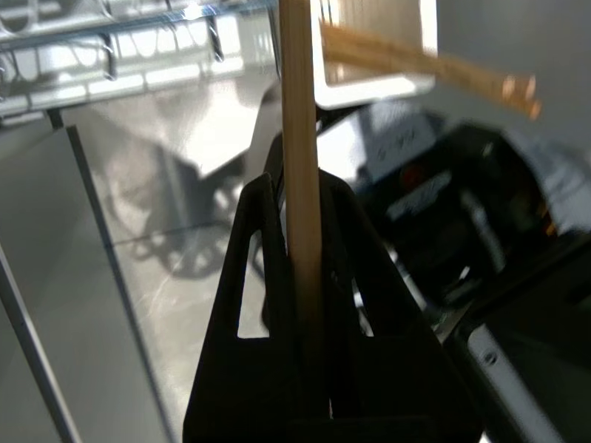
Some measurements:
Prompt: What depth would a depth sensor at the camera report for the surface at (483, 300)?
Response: 42.9 cm.

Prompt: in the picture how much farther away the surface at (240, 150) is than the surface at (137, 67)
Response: 25.7 cm.

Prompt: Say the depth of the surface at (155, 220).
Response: 90.2 cm.

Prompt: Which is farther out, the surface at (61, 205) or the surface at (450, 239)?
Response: The surface at (450, 239).

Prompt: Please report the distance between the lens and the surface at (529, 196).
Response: 74.1 cm.

